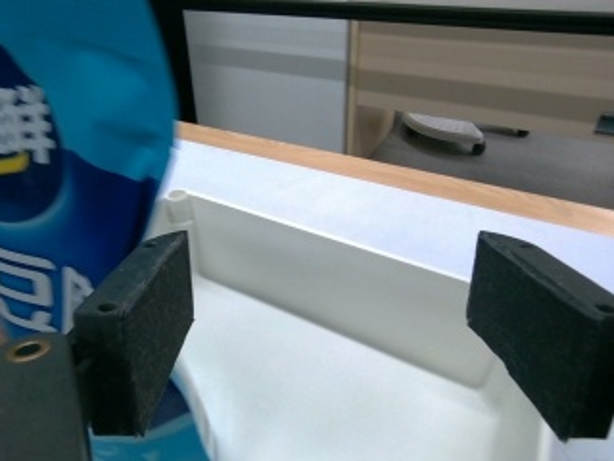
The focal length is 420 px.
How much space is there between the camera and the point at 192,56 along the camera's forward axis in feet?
5.76

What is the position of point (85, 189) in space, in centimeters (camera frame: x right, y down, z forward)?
(-7.5, -1.4, 13.8)

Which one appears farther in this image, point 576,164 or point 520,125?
point 576,164

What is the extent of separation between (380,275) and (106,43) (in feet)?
0.72

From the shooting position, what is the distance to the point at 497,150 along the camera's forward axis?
1.94 meters

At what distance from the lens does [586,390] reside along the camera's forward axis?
0.245 feet

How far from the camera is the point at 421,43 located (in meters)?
1.37

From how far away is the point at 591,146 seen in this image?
1.96m

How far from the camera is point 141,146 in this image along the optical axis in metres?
0.13

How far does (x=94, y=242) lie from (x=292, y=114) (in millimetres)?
1610

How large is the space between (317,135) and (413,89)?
0.41 m

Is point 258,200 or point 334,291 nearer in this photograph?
point 334,291

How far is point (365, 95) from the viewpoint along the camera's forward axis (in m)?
1.55

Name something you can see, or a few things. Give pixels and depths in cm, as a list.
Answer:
- pouch (33, 164): 14.1 cm

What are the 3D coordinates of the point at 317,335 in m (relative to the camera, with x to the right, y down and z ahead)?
(0.008, 0.081, 0.325)

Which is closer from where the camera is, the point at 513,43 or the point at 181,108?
the point at 513,43

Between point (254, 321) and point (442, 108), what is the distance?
1.32 meters

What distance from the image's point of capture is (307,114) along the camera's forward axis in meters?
1.65
